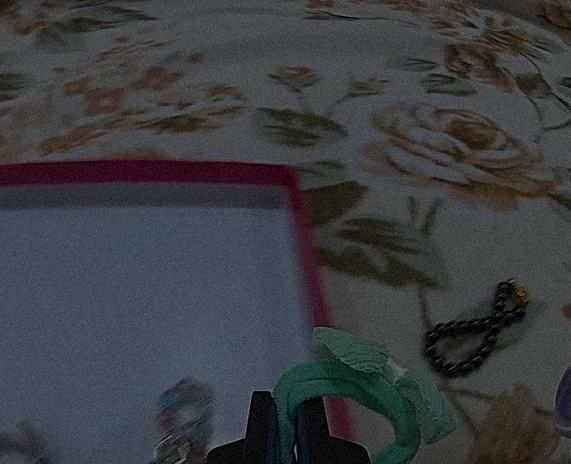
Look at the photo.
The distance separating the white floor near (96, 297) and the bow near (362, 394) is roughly 14 cm.
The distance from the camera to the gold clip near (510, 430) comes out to 17 cm.
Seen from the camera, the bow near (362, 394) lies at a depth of 11 cm.
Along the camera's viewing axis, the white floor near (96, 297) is 20 cm out.
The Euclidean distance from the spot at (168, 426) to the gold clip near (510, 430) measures 14 cm.
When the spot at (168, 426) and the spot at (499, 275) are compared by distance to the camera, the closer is the spot at (168, 426).
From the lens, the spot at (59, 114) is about 31 cm away.
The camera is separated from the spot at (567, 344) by 23 cm.
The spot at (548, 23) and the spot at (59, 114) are 58 cm apart.
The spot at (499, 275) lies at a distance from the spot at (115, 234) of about 22 cm.
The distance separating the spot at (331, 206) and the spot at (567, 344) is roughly 16 cm.
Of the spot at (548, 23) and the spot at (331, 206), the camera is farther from the spot at (548, 23).
